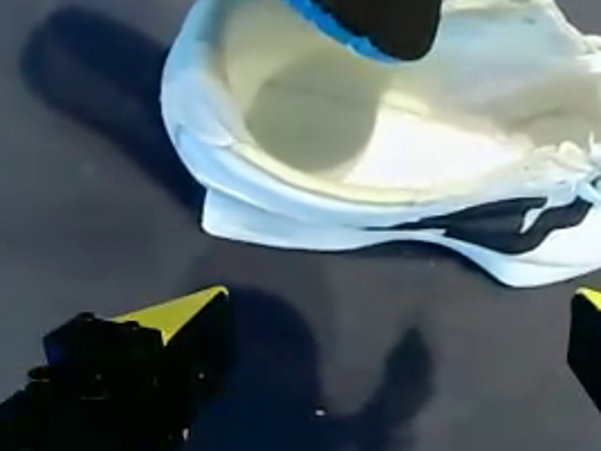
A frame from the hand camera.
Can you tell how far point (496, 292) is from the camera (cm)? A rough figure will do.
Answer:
23
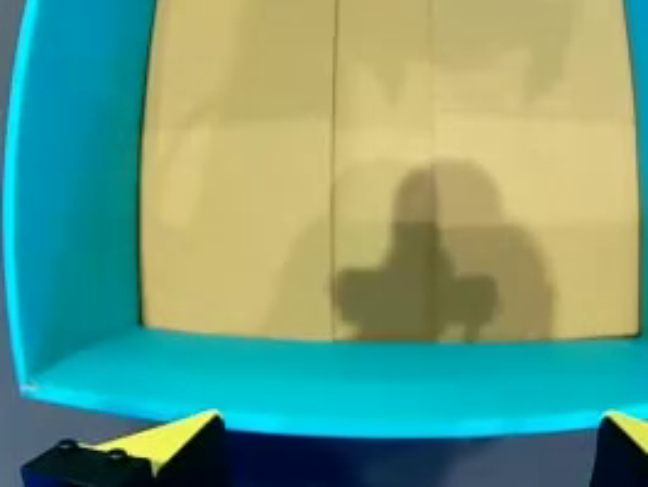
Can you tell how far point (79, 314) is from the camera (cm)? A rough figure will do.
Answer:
29
